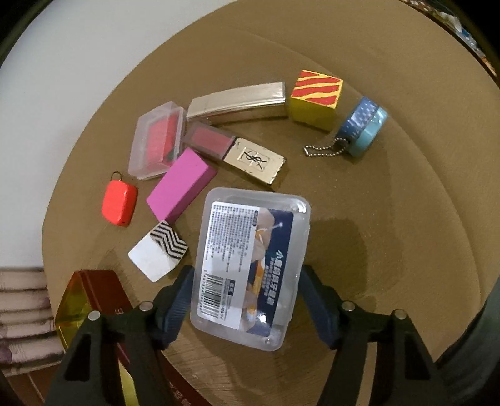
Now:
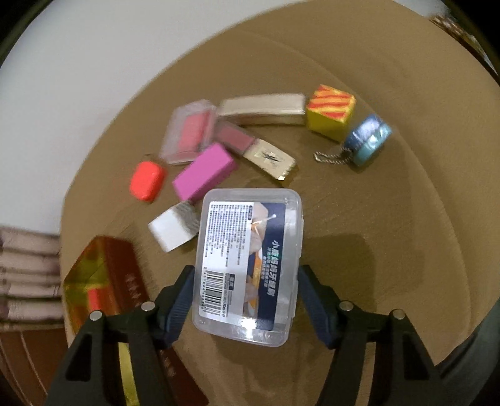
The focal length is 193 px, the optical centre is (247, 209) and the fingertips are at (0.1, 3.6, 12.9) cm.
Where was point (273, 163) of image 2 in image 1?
[260, 165]
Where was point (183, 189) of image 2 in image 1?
[158, 207]
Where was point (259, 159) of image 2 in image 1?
[244, 162]
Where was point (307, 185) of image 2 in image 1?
[301, 184]
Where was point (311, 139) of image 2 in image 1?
[297, 132]
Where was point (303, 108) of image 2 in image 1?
[285, 97]
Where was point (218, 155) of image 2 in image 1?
[194, 163]
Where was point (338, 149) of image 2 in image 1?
[329, 139]
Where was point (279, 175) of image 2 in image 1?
[268, 178]
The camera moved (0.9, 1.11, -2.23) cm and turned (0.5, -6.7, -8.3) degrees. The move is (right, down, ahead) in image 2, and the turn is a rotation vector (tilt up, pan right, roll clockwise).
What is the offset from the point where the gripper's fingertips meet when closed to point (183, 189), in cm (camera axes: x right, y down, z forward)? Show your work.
Same point in image 1: (158, 207)
Lens distortion: small
Without the rotation = (158, 207) rotated by (-0.5, 6.7, 8.3) degrees = (185, 198)
Parallax in y = 198 − 189 = 9 px, too small to triangulate
Depth ≈ 18.0 cm
Right of the camera ≈ -6.3 cm
Down from the camera ≈ -2.0 cm
From the fingertips = (right, down, depth) − fingertips = (-6.3, -2.0, 18.0) − (0.1, 3.6, 12.9) = (-6.4, -5.6, 5.1) cm
Is that point where the fingertips would close? no
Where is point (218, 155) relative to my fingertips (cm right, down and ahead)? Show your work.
Same point in image 1: (194, 163)
Lens distortion: small
Without the rotation = (194, 163) rotated by (-0.5, 6.7, 8.3) degrees = (224, 160)
Parallax in x = 224 − 218 = 6 px, too small to triangulate
Depth ≈ 16.9 cm
Right of the camera ≈ -2.6 cm
Down from the camera ≈ -4.9 cm
From the fingertips = (right, down, depth) − fingertips = (-2.6, -4.9, 16.9) − (0.1, 3.6, 12.9) = (-2.7, -8.5, 4.0) cm
Is that point where the fingertips would close? no
